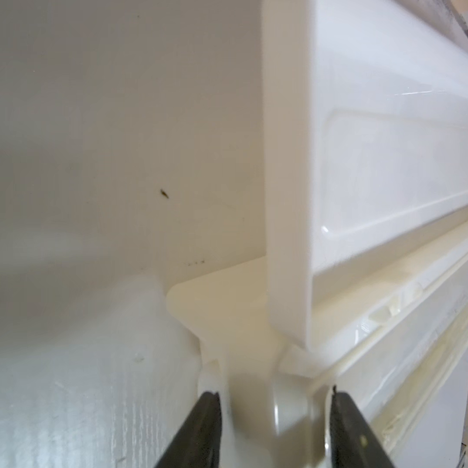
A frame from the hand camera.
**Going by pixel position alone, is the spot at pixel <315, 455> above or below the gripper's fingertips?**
below

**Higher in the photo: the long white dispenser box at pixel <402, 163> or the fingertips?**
the long white dispenser box at pixel <402, 163>

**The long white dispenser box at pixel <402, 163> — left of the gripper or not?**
no

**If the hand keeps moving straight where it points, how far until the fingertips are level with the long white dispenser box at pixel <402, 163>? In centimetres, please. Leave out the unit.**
4

